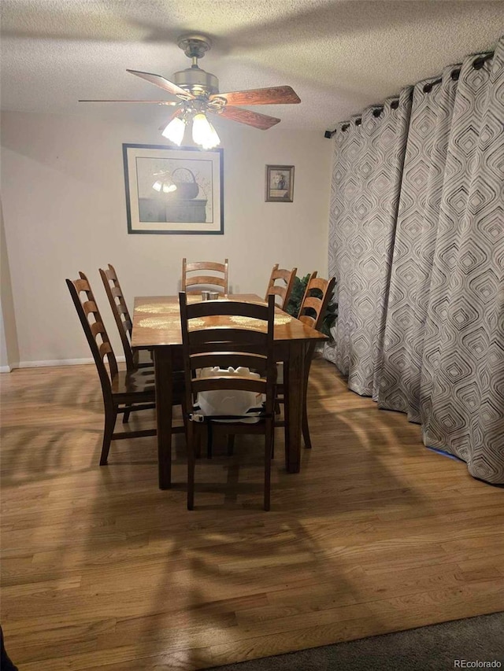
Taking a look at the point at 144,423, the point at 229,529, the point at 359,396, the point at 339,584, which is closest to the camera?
the point at 339,584

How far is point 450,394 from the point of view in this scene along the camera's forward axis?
2.47m

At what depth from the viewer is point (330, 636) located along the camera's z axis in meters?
1.37

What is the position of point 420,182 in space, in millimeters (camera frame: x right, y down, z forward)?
(1148, -1043, 2721)

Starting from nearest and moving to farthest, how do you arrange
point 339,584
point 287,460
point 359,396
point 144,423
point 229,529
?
point 339,584
point 229,529
point 287,460
point 144,423
point 359,396

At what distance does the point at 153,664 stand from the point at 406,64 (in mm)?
3154

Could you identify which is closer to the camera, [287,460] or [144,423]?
[287,460]

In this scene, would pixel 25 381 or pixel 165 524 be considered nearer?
pixel 165 524

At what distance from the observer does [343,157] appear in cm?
378

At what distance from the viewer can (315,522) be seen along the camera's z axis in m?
1.90

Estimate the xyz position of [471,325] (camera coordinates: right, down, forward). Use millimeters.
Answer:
(1258, -59, 2297)

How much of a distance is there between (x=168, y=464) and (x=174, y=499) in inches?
6.8

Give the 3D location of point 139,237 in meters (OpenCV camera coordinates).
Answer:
(-1.10, -0.95, 3.92)

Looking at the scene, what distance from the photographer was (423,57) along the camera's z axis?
7.54 ft

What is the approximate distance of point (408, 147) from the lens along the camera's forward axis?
9.18 feet

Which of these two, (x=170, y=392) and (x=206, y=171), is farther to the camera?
(x=206, y=171)

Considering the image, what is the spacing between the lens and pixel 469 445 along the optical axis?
234cm

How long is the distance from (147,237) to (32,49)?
1.82m

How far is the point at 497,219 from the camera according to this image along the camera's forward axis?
6.97ft

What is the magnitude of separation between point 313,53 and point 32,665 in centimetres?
299

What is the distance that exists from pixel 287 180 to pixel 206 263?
1234mm

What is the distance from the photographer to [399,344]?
9.84ft

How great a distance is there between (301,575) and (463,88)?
2651 millimetres
